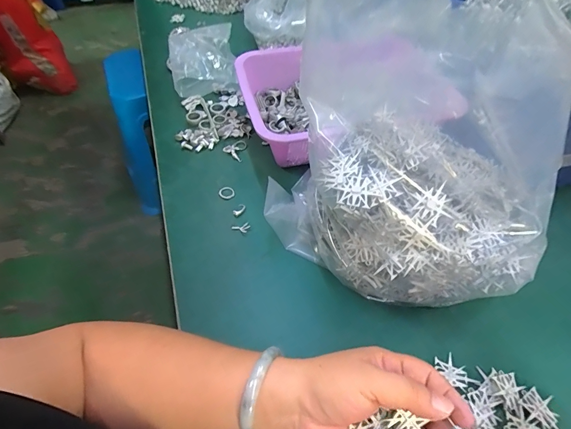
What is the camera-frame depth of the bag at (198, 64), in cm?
61.3
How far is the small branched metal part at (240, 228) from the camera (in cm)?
42.4
